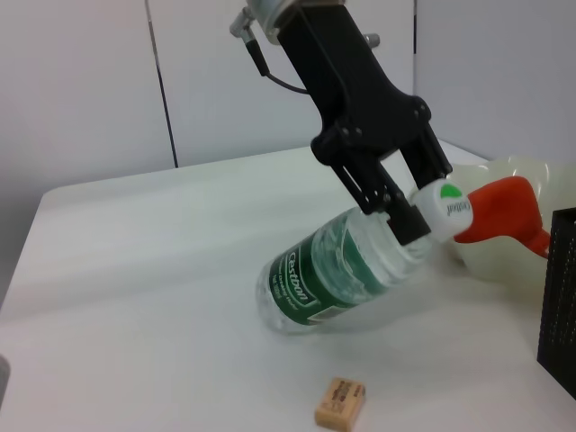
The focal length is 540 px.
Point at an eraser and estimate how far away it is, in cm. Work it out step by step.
Pixel: (341, 401)
Edges: (323, 397), (359, 412)
Apparent size = sqrt((359 - 323)^2 + (412 - 397)^2) = 39 px
Real size: about 2.4 cm
Distance = focal length * real size / apparent size = 540 * 2.4 / 39 = 33.2 cm
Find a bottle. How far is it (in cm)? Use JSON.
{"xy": [337, 274], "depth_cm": 34.7}
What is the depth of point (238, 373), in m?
0.385
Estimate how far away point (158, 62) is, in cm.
81.0
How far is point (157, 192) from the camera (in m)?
0.747
